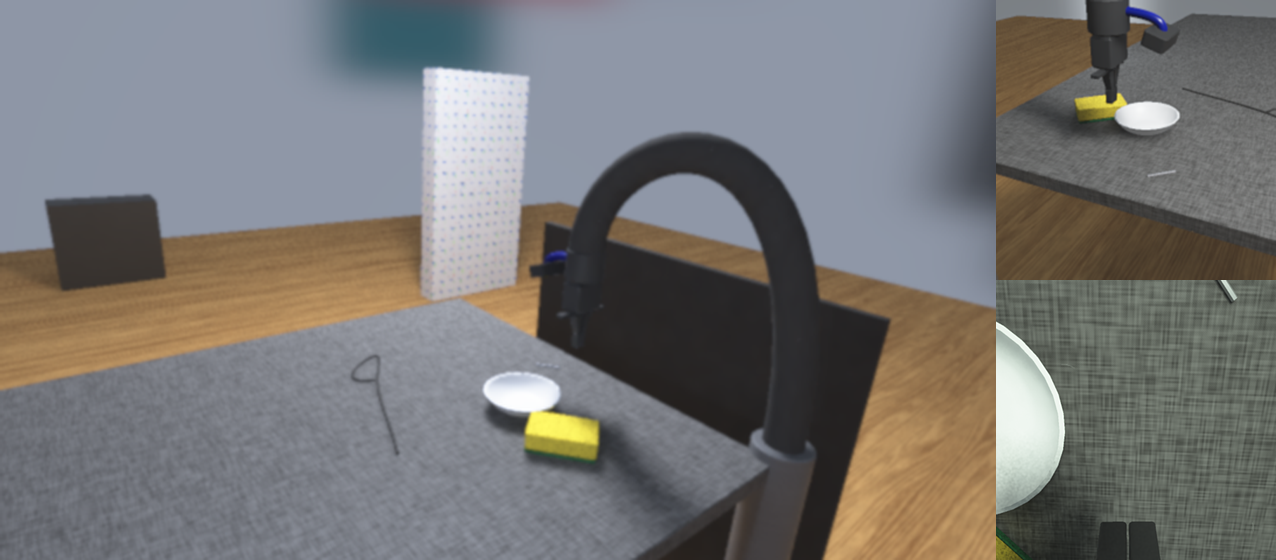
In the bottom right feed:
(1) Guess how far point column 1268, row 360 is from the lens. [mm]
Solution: Roughly 196 millimeters.
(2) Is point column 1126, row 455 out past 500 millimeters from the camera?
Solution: no
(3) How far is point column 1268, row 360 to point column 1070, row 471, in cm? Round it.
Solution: Estimated: 15 centimeters.
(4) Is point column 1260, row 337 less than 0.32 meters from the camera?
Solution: yes
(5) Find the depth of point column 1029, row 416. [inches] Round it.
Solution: Estimated at 8 inches.
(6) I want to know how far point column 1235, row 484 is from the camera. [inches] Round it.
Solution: That's 9 inches.
